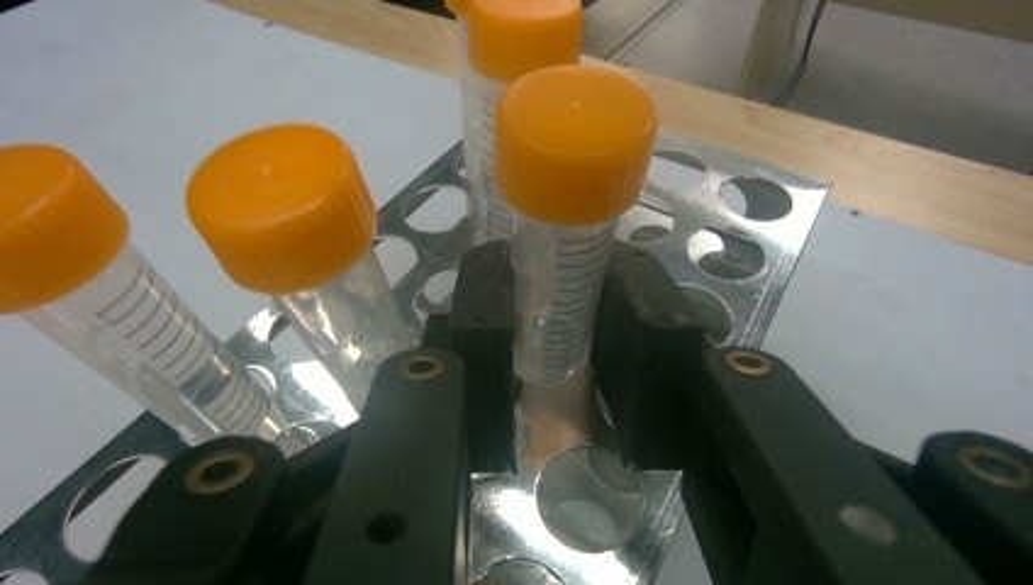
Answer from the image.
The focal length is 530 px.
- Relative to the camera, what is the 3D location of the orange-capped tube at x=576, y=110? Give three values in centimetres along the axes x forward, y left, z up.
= (5.8, -0.7, 2.0)
